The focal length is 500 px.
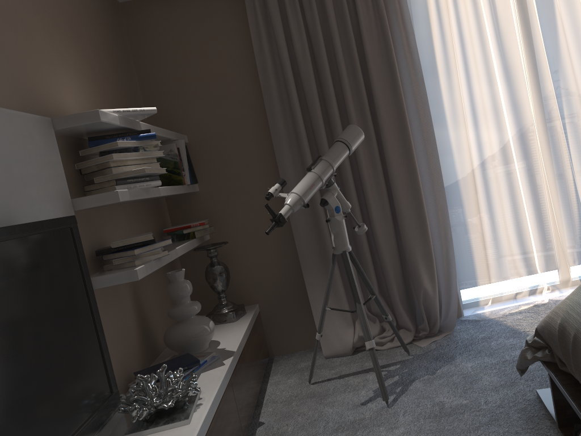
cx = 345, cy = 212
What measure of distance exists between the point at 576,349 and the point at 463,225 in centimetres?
176

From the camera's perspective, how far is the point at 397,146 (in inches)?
126

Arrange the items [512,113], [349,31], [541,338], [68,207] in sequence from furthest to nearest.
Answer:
[512,113] > [349,31] > [541,338] > [68,207]

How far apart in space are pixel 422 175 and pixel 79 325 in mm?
2243

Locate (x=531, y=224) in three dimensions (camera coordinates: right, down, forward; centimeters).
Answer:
(130, 8, 347)

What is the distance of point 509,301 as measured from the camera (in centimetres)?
346

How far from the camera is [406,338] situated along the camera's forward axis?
3.19 m

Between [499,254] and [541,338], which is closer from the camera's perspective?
[541,338]

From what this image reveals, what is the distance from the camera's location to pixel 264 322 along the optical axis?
3.42 meters

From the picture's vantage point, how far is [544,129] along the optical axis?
3.40 meters

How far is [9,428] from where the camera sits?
1.20m

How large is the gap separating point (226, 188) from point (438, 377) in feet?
5.89

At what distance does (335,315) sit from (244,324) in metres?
0.60

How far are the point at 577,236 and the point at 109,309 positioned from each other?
9.56 ft

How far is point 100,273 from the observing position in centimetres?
214

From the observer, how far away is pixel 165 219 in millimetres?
3237

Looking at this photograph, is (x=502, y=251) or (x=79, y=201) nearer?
(x=79, y=201)

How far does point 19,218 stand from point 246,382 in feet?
4.57

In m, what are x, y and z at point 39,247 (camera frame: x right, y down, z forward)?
(-0.90, 0.10, 1.47)

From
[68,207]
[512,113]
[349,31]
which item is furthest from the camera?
[512,113]

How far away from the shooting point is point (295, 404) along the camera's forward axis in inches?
104

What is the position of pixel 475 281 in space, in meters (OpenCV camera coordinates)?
(0.89, 0.47, 3.41)

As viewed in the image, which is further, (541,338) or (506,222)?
(506,222)
